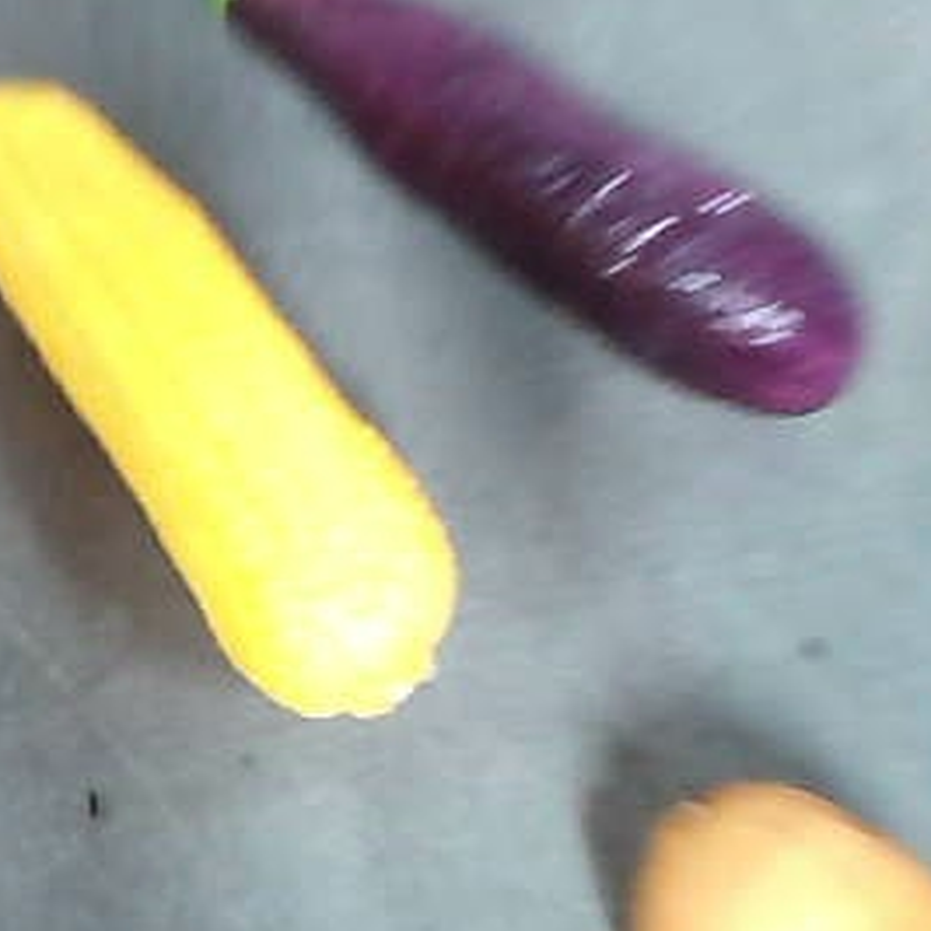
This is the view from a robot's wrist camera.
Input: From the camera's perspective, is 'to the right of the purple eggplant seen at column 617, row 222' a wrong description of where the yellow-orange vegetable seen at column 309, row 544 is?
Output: yes
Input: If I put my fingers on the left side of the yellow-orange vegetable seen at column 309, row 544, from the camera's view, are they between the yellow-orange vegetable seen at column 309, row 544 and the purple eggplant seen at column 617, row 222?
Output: no
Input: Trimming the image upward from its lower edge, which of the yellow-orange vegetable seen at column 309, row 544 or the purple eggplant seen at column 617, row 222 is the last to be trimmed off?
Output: the purple eggplant
